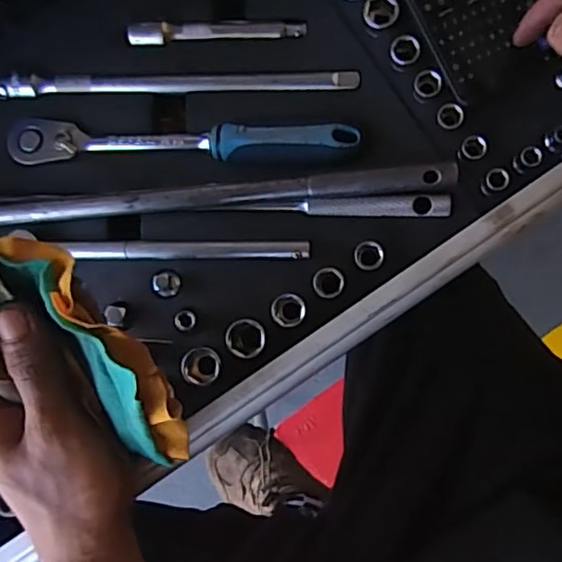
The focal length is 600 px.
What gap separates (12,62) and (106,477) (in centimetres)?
30.6

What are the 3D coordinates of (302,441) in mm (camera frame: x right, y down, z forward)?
(38, 278, 1029)

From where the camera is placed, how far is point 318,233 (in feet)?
1.318

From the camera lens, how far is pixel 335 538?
0.430 metres

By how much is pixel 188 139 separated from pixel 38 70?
0.122 m

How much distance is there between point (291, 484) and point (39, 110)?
0.506 meters

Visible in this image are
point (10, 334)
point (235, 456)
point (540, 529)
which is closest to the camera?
point (10, 334)

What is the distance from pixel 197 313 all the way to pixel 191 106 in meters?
0.145

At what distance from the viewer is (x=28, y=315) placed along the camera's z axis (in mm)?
309

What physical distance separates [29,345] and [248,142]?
0.189 metres

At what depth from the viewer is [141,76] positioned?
43.7cm

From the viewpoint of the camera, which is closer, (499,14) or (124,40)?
(499,14)

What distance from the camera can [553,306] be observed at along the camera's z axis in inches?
47.24

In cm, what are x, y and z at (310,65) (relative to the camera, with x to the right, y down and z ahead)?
(2.1, -15.0, 41.8)

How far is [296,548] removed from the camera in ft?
1.441

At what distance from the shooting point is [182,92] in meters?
0.431

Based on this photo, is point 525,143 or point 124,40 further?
point 124,40

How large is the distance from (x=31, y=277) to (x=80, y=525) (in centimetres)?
13.0

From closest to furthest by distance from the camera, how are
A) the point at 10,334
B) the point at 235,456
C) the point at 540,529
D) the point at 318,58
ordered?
1. the point at 10,334
2. the point at 540,529
3. the point at 318,58
4. the point at 235,456

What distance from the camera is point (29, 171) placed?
43.5 centimetres

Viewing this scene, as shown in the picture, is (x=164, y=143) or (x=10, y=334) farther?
(x=164, y=143)

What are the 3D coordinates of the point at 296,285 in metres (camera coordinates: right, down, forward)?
(0.011, 0.003, 0.392)

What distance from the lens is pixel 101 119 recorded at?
430 mm
